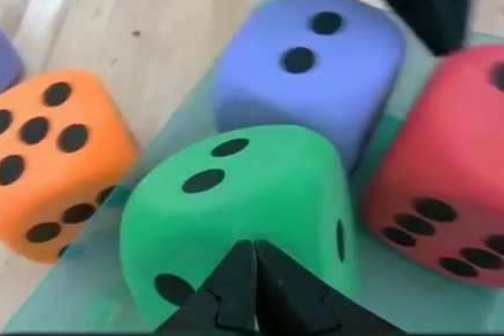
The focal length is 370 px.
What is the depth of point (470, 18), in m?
0.166
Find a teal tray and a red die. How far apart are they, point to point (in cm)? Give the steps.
Teal tray: at (79, 303), depth ≈ 21.5 cm
Red die: at (472, 205), depth ≈ 13.2 cm
Gap across the image ≈ 18.0 cm
Depth gap = 21.5 - 13.2 = 8.3 cm
Distance = √(gap across the image² + depth gap²) = √(18.0² + 8.3²) = 19.8 cm
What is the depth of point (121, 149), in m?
0.171
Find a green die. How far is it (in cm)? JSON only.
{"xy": [253, 185], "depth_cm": 11.4}
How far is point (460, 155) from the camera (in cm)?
13.0
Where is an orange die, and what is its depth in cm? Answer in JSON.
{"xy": [48, 155], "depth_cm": 16.9}
